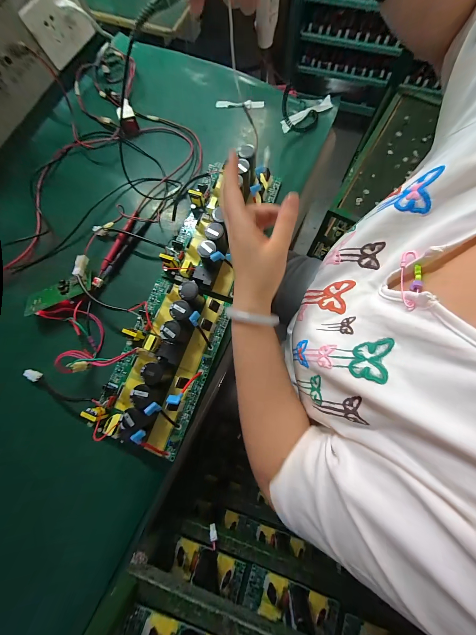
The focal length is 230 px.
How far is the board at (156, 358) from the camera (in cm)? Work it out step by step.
Edge pixels: (181, 285), (119, 440)
Actual size ~ 24.1 cm
Apparent size = sqrt((181 - 119)**2 + (440 - 285)**2) = 167 px
Distance = focal length * actual size / apparent size = 230 * 24.1 / 167 = 33.2 cm
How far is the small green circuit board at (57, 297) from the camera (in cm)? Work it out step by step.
Edge pixels: (25, 306), (91, 280)
Actual size ~ 11.6 cm
Apparent size = sqrt((91 - 25)**2 + (306 - 280)**2) = 71 px
Distance = focal length * actual size / apparent size = 230 * 11.6 / 71 = 37.6 cm
